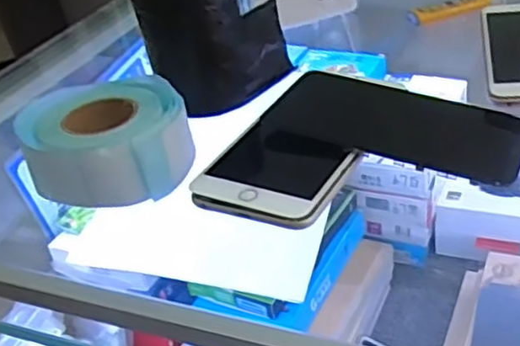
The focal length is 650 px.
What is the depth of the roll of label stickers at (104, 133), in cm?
38.7
